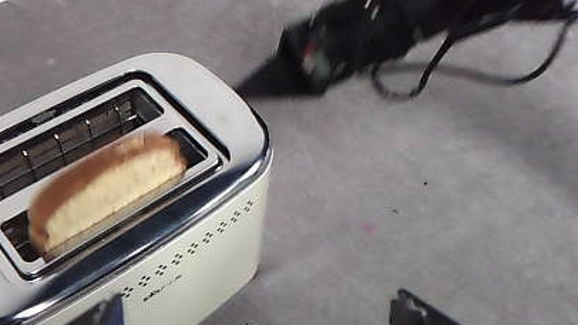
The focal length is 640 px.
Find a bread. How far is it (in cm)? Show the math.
Location: (106, 187)
Edges: (29, 232), (180, 143)
Size in the image = √((180 - 29)² + (232 - 143)²) = 175 px
Actual size ≈ 10.9 cm
Depth = focal length × actual size / size in the image = 640 × 10.9 / 175 = 39.9 cm
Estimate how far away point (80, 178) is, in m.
0.376
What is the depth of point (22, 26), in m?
0.785
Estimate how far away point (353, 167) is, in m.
0.692
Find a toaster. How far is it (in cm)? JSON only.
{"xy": [177, 255], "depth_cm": 43.4}
